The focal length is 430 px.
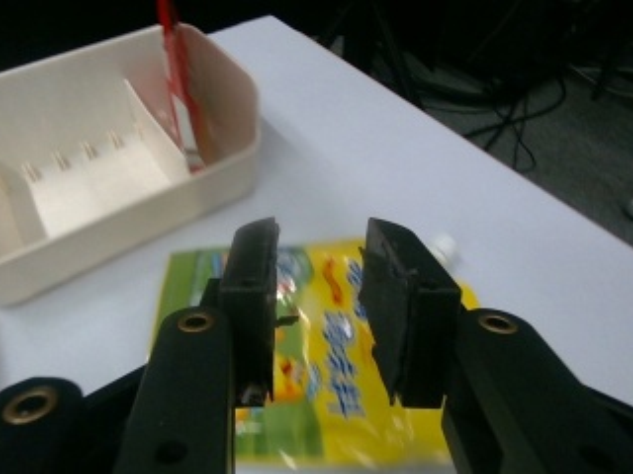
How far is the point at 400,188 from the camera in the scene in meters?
0.360

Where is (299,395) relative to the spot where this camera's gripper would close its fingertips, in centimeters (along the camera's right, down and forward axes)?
(-0.8, 7.8, 11.5)

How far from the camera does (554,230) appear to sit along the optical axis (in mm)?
337

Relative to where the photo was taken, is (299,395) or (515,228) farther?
(515,228)

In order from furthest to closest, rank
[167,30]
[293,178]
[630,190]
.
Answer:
[630,190] → [293,178] → [167,30]

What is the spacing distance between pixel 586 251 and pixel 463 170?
0.109 m

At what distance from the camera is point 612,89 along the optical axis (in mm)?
1617

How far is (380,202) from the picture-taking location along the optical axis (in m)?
0.351

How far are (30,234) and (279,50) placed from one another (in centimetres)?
34.3

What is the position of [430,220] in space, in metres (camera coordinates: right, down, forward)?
(0.086, -0.013, 0.339)

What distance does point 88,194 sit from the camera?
1.121ft

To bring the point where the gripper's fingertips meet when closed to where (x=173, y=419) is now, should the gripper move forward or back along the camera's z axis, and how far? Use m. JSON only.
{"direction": "back", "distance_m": 0.062}

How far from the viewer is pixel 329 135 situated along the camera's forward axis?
1.325 ft

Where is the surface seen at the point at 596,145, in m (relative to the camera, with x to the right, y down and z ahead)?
(0.878, -0.290, 1.431)

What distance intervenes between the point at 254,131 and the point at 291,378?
0.582 feet

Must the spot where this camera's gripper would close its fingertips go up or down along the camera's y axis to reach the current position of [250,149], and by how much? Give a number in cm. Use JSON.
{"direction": "up", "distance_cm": 7.0}

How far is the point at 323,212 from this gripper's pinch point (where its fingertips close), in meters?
0.229

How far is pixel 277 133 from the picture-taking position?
0.404 metres

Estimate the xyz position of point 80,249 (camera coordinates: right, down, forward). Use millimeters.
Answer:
(-157, 9, 272)

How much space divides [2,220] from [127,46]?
0.167 meters

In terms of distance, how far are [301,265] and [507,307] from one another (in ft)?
0.448

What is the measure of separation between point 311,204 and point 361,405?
166 mm

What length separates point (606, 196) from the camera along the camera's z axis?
128.3cm

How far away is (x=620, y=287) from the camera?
0.305m

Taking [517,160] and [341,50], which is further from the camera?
[341,50]

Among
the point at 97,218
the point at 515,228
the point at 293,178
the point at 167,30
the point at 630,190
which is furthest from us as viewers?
the point at 630,190

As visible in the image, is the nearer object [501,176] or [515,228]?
[515,228]
